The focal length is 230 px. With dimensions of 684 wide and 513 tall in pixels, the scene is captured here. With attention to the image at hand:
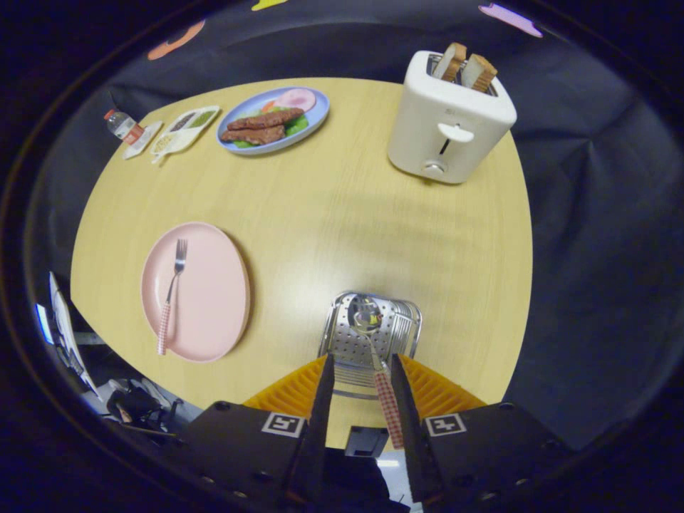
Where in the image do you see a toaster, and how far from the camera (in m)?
(449,117), 0.162 m

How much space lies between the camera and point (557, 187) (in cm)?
46.7

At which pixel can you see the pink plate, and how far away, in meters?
(214, 285), 0.274 meters

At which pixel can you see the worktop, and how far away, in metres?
(335, 214), 0.293 metres

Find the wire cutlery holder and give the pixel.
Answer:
[347,346]

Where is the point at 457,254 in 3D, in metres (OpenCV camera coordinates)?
(0.148, -0.004, 0.271)

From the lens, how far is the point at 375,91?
13.41 inches

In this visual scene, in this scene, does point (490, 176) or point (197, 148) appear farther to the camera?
point (197, 148)

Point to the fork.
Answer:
(170,292)

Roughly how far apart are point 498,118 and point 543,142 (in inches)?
23.00

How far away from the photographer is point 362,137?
0.318 meters

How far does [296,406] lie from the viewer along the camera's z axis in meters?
0.079

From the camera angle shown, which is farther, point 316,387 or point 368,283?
point 368,283

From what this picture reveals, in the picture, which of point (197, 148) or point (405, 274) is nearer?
point (405, 274)

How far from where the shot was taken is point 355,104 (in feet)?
1.097

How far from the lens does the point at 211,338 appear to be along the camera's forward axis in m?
0.257

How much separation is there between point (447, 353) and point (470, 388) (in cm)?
8.0

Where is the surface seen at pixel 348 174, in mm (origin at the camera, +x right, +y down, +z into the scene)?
(6, -133, 305)

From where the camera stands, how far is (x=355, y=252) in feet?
0.919

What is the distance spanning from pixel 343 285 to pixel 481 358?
21.7 centimetres

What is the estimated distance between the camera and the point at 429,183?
296mm

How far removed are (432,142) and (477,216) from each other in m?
0.143
